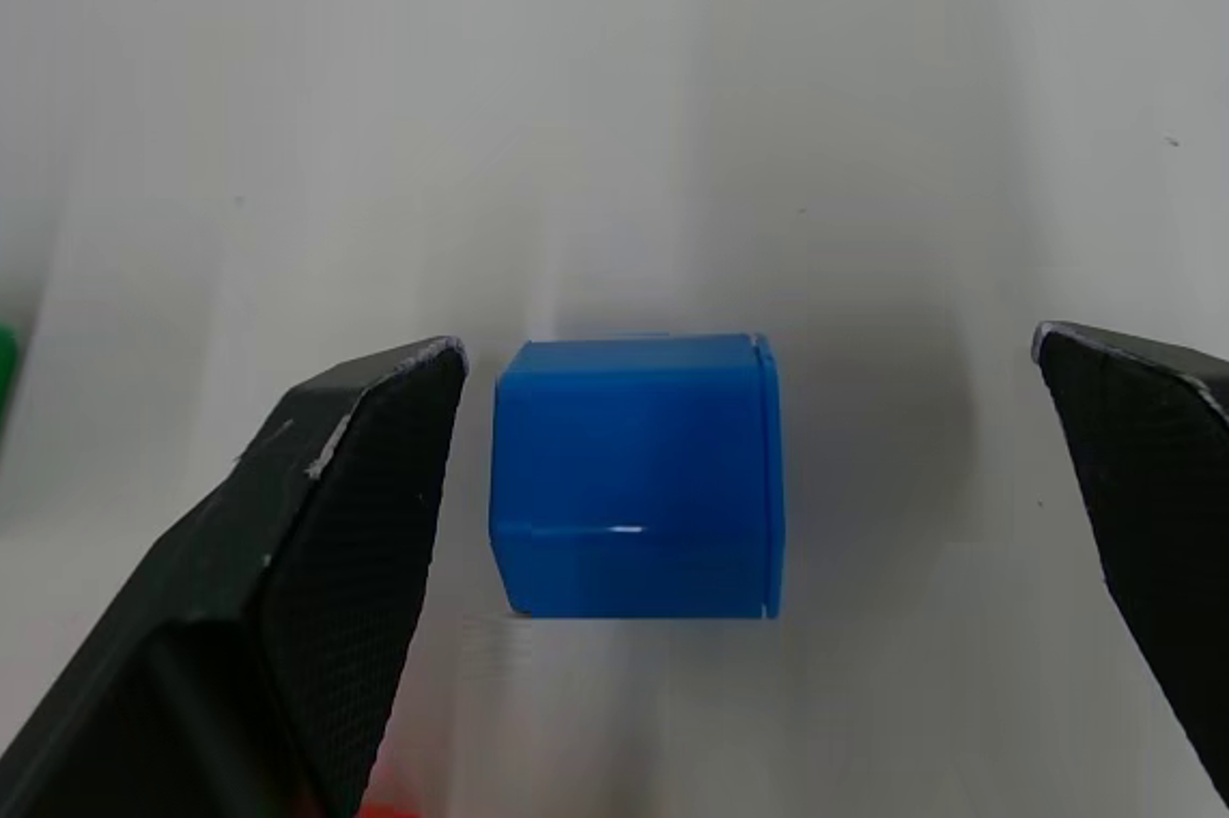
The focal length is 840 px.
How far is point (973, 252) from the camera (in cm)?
11.7
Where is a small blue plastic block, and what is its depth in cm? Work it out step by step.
Location: (638, 485)
Endpoints: (493, 475), (780, 475)
Span in pixels = 780 - 493 = 287 px
True span ≈ 3.0 cm
Depth = focal length * true span / span in pixels = 840 * 3.0 / 287 = 8.8 cm
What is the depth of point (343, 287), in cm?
11.8
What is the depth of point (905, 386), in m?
0.110
